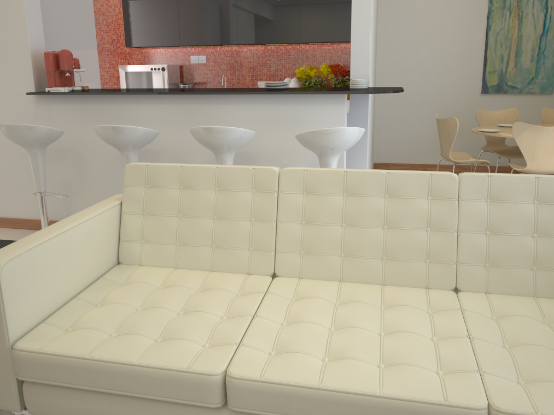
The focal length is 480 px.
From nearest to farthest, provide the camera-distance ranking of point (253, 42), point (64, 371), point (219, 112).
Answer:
point (64, 371), point (219, 112), point (253, 42)

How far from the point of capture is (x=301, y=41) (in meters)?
6.03

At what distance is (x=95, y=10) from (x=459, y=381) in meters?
7.10

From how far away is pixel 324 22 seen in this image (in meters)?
5.91

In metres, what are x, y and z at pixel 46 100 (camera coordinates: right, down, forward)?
(-1.91, -0.89, 3.95)

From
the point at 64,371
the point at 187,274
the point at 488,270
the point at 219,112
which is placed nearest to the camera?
the point at 64,371

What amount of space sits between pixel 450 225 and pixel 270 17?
4.76 meters

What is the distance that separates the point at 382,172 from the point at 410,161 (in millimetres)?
4603

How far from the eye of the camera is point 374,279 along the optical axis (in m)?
2.13

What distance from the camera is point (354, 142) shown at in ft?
10.1

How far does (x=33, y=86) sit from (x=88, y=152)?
2.32ft

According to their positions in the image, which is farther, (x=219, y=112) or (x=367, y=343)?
(x=219, y=112)

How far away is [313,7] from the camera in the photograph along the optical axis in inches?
232

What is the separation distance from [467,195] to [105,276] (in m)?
1.65

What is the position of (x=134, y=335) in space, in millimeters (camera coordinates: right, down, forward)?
(-517, 461, 1783)

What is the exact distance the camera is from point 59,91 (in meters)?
3.85

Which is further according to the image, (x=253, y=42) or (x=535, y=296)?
(x=253, y=42)

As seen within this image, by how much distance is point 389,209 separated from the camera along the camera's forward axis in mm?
2114

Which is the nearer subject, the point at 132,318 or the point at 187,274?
the point at 132,318

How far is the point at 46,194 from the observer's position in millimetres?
4203

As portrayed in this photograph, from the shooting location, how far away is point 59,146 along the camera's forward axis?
4.05 m

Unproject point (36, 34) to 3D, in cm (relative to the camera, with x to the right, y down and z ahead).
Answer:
(-199, -143, 392)

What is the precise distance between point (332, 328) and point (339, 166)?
1924 millimetres
